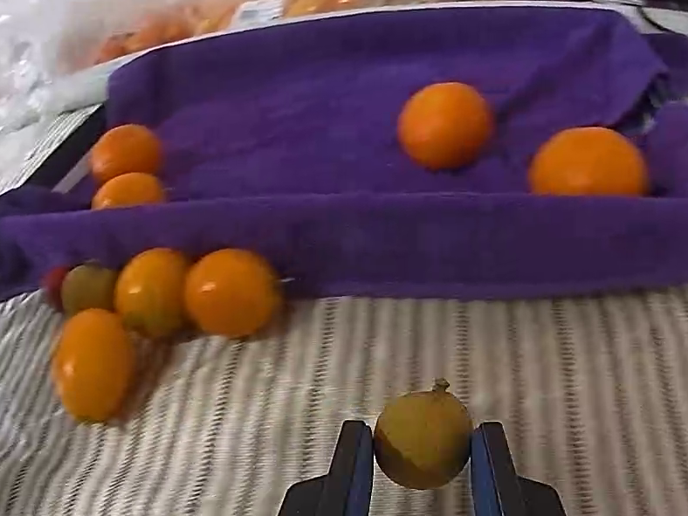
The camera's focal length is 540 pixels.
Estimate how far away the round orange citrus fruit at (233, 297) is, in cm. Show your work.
Actual span ≈ 3.0 cm
Edges: (233, 249), (233, 337)
Span in pixels = 337 - 249 = 88 px
Distance from the camera = focal length · actual span / span in pixels = 540 · 3.0 / 88 = 18.4 cm
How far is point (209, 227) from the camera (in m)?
0.185
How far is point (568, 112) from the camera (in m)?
0.253
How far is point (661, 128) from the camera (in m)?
0.203
